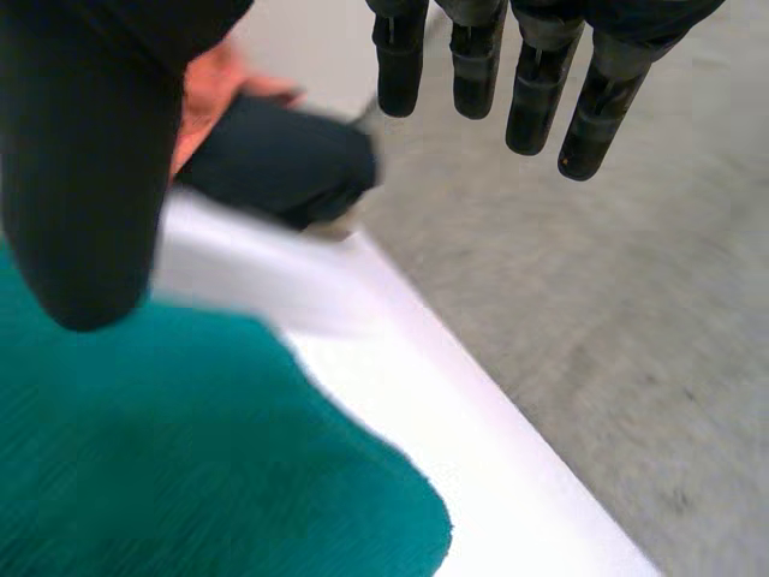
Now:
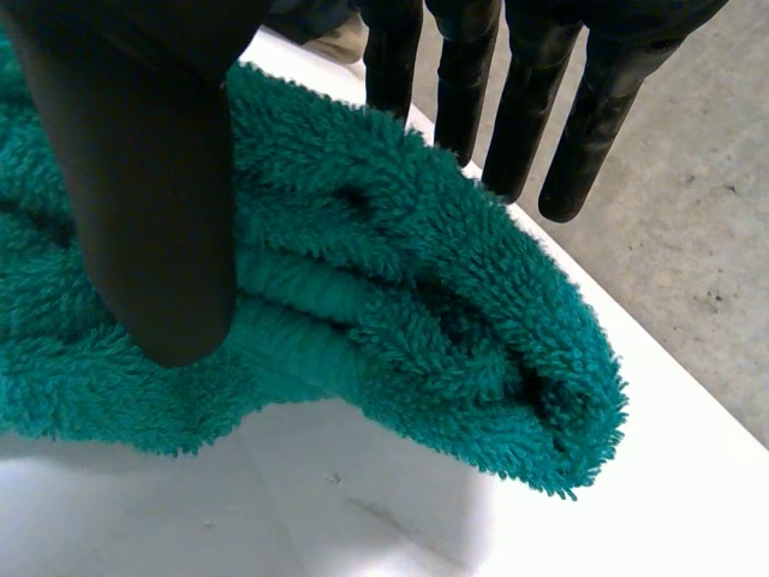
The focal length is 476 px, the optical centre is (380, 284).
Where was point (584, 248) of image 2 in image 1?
[556, 431]
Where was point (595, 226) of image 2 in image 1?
[566, 411]
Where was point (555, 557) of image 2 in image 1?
out of view
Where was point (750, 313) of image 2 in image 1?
[714, 519]
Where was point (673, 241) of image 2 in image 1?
[639, 436]
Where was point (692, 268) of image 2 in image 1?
[658, 466]
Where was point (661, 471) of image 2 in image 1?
out of view
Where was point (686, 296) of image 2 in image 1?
[654, 493]
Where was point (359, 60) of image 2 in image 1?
[348, 234]
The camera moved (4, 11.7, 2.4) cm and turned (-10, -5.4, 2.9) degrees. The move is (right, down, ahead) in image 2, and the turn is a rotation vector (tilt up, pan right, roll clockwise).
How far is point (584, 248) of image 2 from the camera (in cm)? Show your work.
In image 1: (556, 431)
Lens distortion: small
With the camera's turn undone = (556, 431) rotated by (10, 5.4, -2.9) degrees = (607, 338)
Disparity in y = 338 − 248 = 90 px
Pixels from centre = 338 − 284 = 54 px
Depth = (focal length × move down − pixels from centre × move ahead) / disparity = (476 × 11.7 − 54 × 2.4) / 90 = (5569.2 − 129.6) / 90 = 5439.6 / 90 = 60.4 cm
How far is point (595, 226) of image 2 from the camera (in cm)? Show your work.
In image 1: (566, 411)
Lens distortion: small
With the camera's turn undone = (566, 411) rotated by (10, 5.4, -2.9) degrees = (618, 318)
Disparity in y = 318 − 226 = 92 px
Pixels from centre = 318 − 284 = 34 px
Depth = (focal length × move down − pixels from centre × move ahead) / disparity = (476 × 11.7 − 34 × 2.4) / 92 = (5569.2 − 81.6) / 92 = 5487.6 / 92 = 59.6 cm
